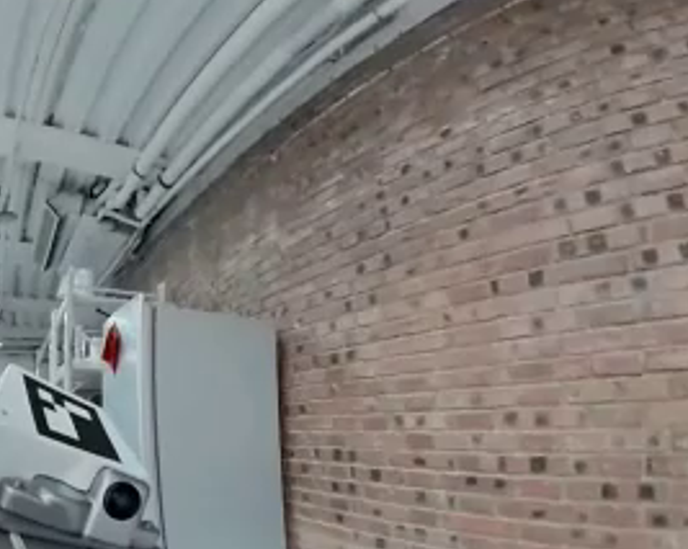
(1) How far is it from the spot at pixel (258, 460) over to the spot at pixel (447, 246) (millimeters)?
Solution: 1047mm
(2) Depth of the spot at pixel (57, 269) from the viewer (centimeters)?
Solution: 356.9cm
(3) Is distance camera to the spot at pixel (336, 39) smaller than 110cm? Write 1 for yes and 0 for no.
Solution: 0
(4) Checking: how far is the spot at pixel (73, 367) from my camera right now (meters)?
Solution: 2.045m
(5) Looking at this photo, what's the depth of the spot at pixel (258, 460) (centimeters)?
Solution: 137.8cm
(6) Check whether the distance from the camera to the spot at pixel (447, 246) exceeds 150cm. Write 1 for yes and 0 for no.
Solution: 0
